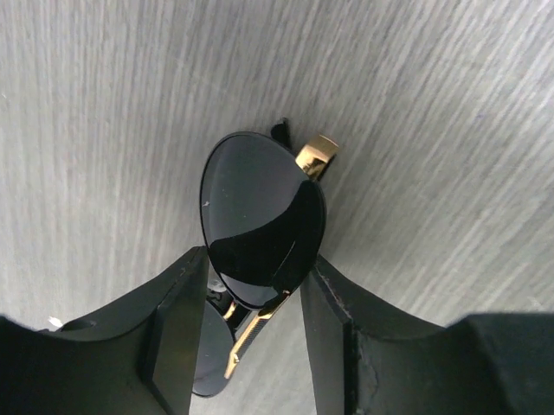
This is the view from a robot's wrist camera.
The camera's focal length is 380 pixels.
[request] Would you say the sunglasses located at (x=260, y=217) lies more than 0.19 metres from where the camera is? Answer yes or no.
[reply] no
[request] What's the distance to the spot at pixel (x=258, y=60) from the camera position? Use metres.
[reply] 0.120 metres
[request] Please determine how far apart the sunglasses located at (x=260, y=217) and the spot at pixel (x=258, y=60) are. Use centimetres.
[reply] 5.2 centimetres
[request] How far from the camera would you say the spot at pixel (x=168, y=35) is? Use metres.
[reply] 0.125 metres
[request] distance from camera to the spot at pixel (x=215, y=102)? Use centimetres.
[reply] 13.0 centimetres
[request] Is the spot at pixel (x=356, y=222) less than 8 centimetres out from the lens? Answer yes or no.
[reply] no
